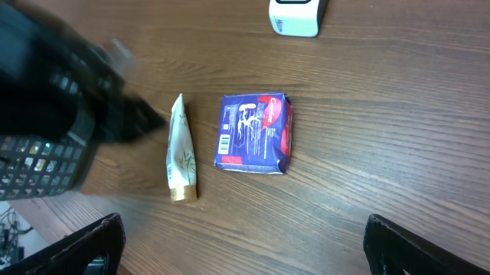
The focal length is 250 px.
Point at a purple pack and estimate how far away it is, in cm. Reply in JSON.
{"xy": [256, 118], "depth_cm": 40.2}
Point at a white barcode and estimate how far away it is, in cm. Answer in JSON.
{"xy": [223, 146], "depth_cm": 42.3}
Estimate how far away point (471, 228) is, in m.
0.308
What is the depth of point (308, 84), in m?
0.445
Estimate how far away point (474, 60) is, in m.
0.348
